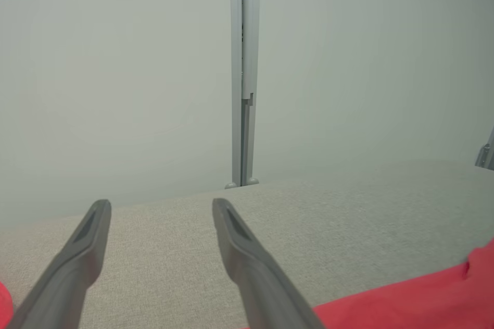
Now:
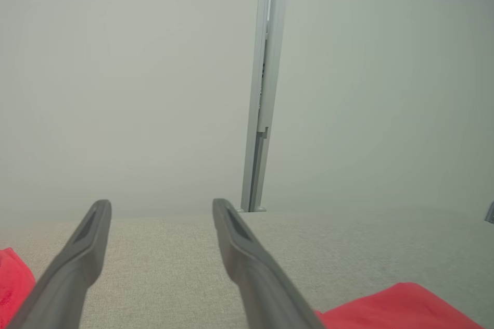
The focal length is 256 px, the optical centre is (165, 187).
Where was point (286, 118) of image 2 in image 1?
[271, 81]
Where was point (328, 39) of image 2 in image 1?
out of view
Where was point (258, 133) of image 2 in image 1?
[244, 100]
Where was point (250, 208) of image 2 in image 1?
[242, 179]
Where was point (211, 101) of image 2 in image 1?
[190, 71]
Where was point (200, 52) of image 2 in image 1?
[172, 16]
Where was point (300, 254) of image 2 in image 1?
[303, 227]
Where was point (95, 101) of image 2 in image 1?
[62, 84]
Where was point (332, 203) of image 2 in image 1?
[324, 166]
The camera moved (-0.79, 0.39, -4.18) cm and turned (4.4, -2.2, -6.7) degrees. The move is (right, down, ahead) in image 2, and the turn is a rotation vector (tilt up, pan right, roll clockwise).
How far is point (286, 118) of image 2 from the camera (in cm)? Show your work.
Same point in image 1: (271, 81)
Lens distortion: small
Corrected for the turn = (271, 81) rotated by (-4.4, 2.2, 6.7) degrees = (290, 115)
Shift in x = 290 - 286 = 4 px, too small to triangulate
Depth ≈ 74.6 cm
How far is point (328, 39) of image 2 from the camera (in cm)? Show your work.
Same point in image 1: out of view, so can't triangulate
Depth ≈ 67.5 cm
